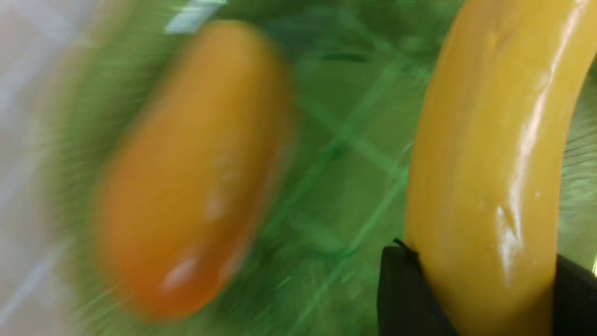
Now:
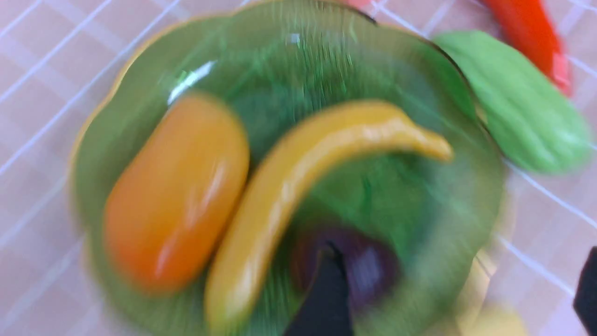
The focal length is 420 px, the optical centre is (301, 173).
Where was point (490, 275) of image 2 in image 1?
out of view
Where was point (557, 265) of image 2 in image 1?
on the gripper
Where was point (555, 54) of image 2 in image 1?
out of view
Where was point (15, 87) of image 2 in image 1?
out of view
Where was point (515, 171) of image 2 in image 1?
out of view
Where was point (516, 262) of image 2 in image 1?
out of view
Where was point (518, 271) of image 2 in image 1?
out of view
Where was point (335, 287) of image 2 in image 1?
on the gripper
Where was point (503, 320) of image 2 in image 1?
out of view
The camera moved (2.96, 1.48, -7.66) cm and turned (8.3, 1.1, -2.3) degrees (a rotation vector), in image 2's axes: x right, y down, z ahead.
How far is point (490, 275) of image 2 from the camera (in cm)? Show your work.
Same point in image 1: out of view, so can't triangulate
Estimated depth ≈ 29.3 cm
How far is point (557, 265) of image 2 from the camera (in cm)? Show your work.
Same point in image 1: it moves with the camera, so can't triangulate
Estimated depth ≈ 10.4 cm
